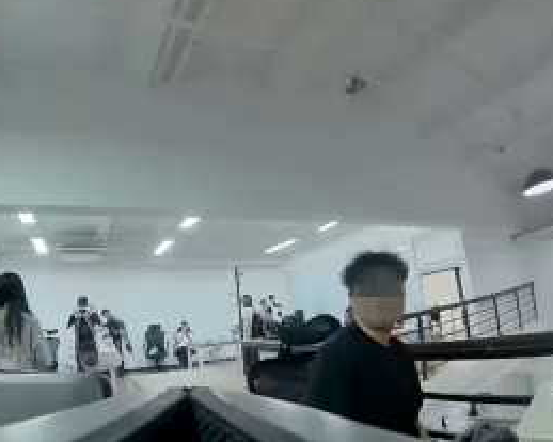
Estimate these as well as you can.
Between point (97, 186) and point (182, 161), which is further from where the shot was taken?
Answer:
Point (182, 161)
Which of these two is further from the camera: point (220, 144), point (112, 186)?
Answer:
Point (220, 144)
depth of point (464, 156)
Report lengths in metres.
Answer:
5.30 m
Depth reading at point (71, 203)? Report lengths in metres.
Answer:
2.17 m
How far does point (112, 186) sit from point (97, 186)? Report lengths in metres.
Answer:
0.12 m
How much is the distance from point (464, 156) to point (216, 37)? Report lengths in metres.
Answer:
4.59 m
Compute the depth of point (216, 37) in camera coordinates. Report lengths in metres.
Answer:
2.60 m
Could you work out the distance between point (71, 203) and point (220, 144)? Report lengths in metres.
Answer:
1.48 m
